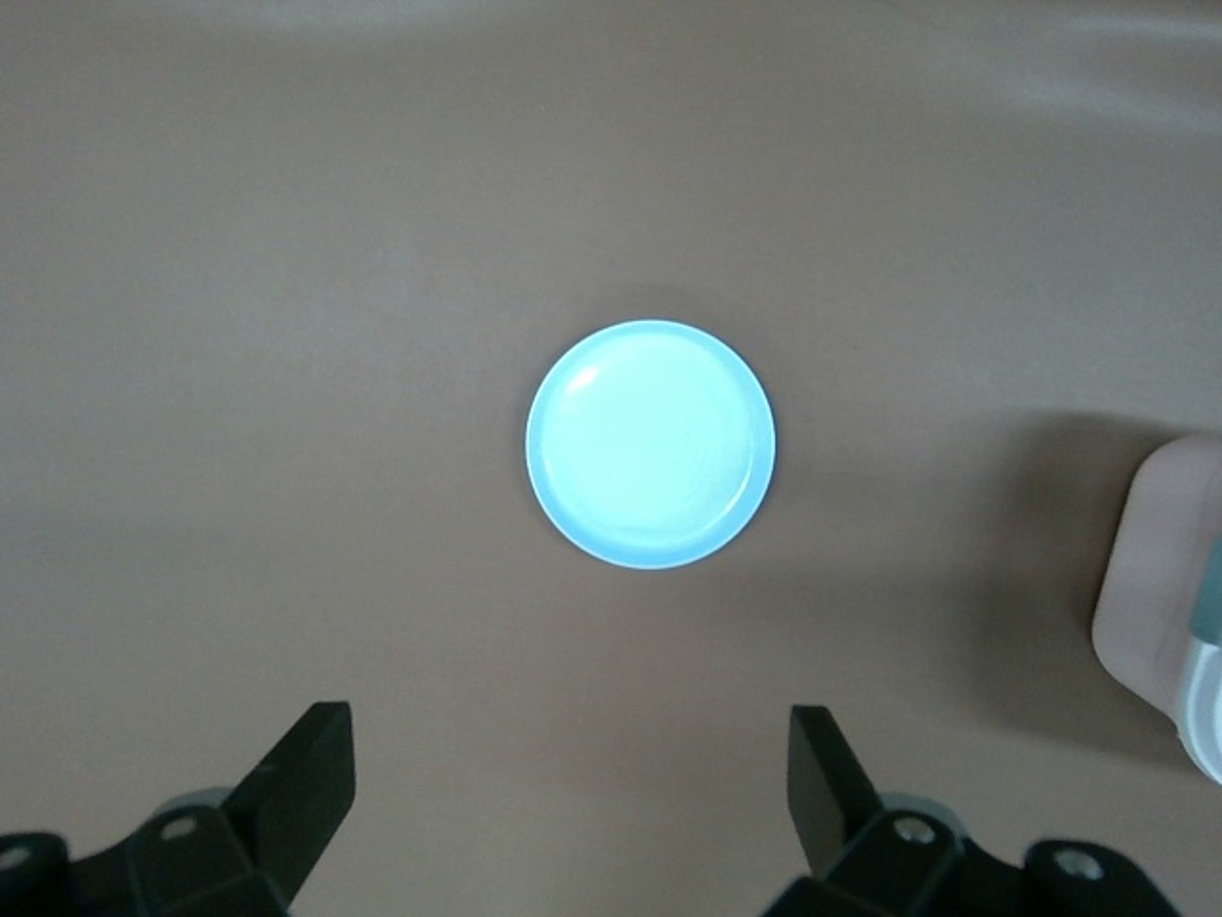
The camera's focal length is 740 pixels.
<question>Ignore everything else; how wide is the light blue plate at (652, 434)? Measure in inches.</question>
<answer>7.3 inches</answer>
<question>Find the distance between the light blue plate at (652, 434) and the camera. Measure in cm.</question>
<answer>56.5 centimetres</answer>
